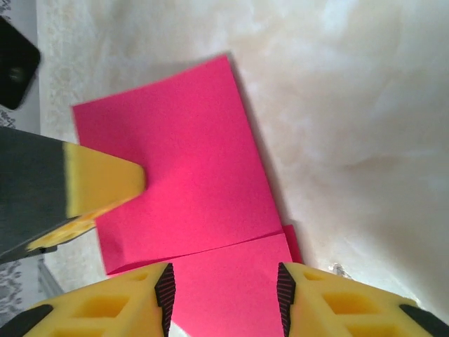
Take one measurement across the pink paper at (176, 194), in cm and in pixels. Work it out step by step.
Physical size: about 10.1 cm
Endpoints: (142, 87), (195, 252)
Size in pixels = sqrt((195 - 142)^2 + (252 - 87)^2) = 173 px
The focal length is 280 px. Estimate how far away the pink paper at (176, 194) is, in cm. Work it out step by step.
Depth = focal length * physical size / size in pixels = 280 * 10.1 / 173 = 16.3 cm
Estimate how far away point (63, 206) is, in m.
0.121
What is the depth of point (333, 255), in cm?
11.6
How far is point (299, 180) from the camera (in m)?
0.127
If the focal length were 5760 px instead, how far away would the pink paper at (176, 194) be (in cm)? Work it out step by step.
Depth = focal length * physical size / size in pixels = 5760 * 10.1 / 173 = 336.3 cm
